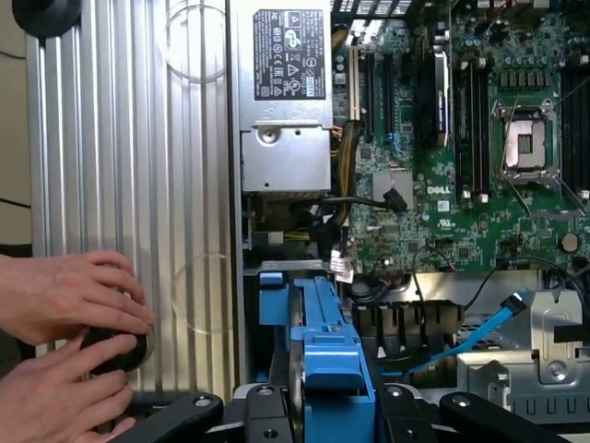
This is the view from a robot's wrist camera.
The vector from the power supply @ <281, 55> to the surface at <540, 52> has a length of 33.9cm.
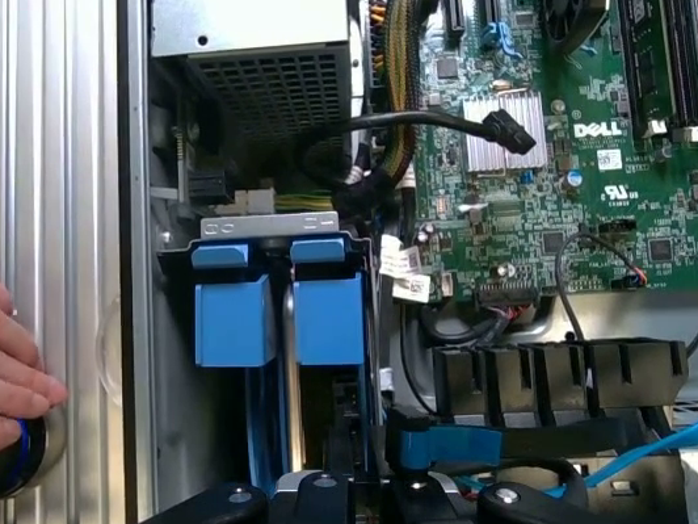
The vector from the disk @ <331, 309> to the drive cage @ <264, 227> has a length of 3.4cm.
